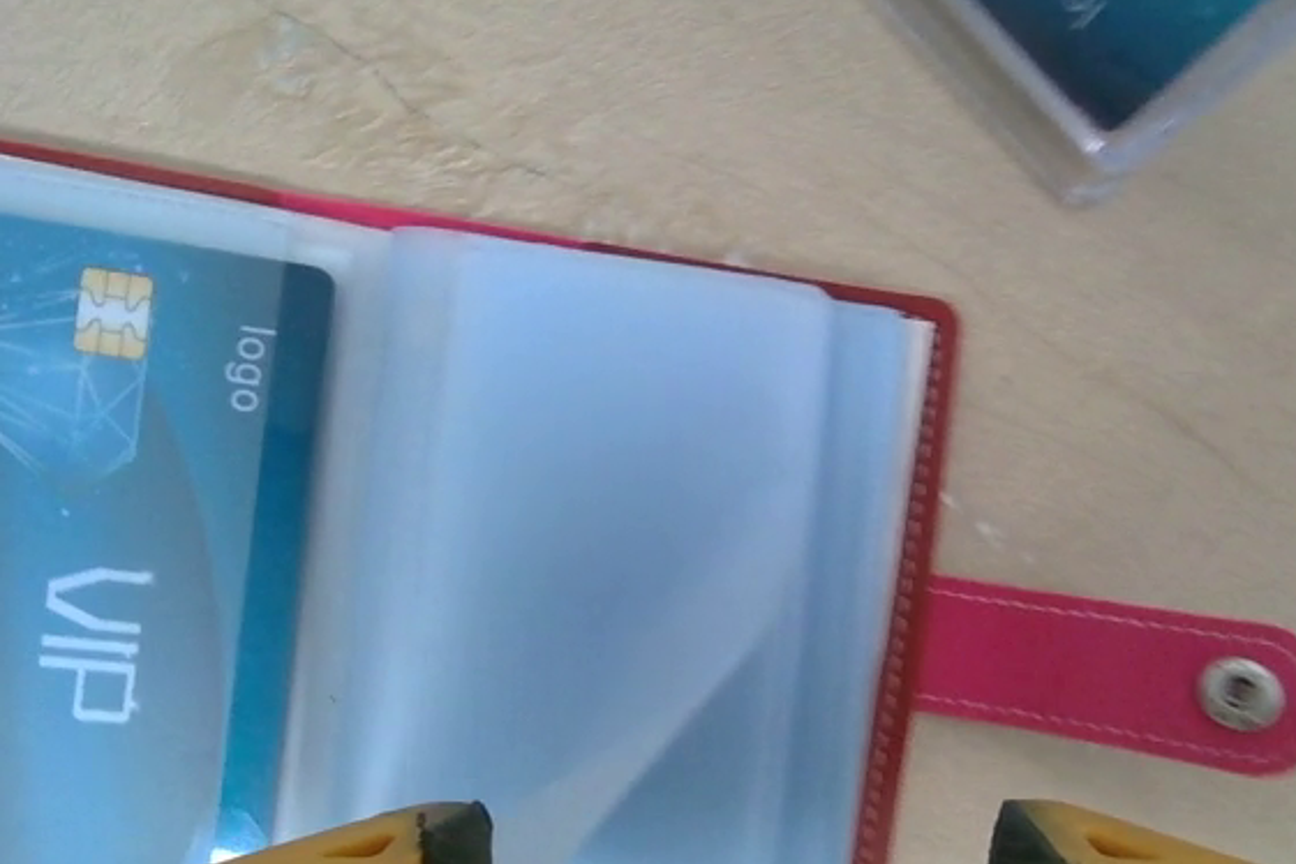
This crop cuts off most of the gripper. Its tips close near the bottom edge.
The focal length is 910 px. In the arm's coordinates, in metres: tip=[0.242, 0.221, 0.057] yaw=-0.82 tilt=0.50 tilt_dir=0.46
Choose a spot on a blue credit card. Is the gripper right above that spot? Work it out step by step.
Blue credit card: pixel (162, 366)
Spot straight below the gripper: (701, 753)
Offset right in the image ~ -0.072 m
Offset up in the image ~ 0.055 m
Image right, in the arm's axes = (cos(yaw), sin(yaw)) = (cos(-0.82), sin(-0.82)) = (0.682, -0.731)
Image up, in the arm's axes = (-sin(yaw), cos(yaw)) = (0.731, 0.682)
Move = offset right * image right + offset up * image up = -0.072 * (0.682, -0.731) + 0.055 * (0.731, 0.682) = (-0.009, 0.090) m
New position = tip + move = (0.242, 0.221) + (-0.009, 0.090) = (0.233, 0.311) m
Length of the move = sqrt((-0.009)**2 + 0.090**2) = 0.090 m
Lined up (within 0.02 m)? 0.090 >= 0.02, so no
